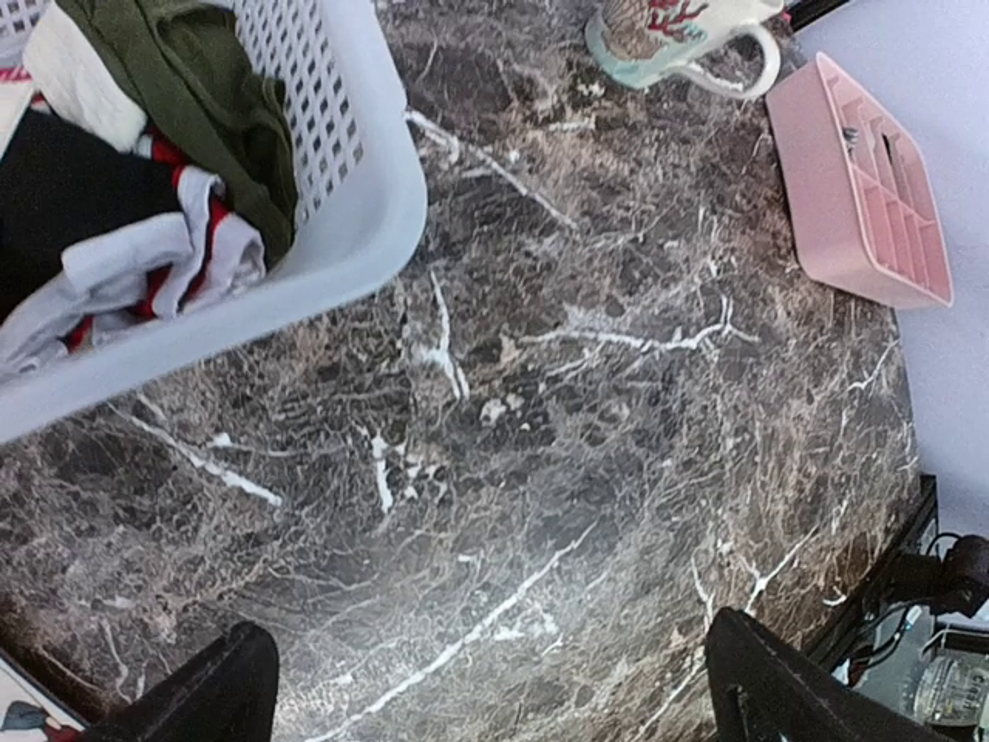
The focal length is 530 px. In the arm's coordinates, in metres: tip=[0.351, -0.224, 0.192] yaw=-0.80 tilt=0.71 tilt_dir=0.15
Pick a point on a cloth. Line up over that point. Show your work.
Cloth: at (173, 54)
Spot straight below the gripper: (333, 528)
Error right in the image: about -0.099 m
Error up in the image: about 0.211 m
Image right, in the arm's axes = (cos(yaw), sin(yaw)) = (cos(-0.80), sin(-0.80)) = (0.697, -0.717)
Image up, in the arm's axes = (-sin(yaw), cos(yaw)) = (0.717, 0.697)
Move = error right * image right + error up * image up = -0.099 * (0.697, -0.717) + 0.211 * (0.717, 0.697) = (0.082, 0.218) m
New position = tip + move = (0.351, -0.224) + (0.082, 0.218) = (0.433, -0.006) m
Distance to move = sqrt(0.082^2 + 0.218^2) = 0.233 m
Lined up before the move (within 0.02 m)? 0.233 >= 0.02, so no
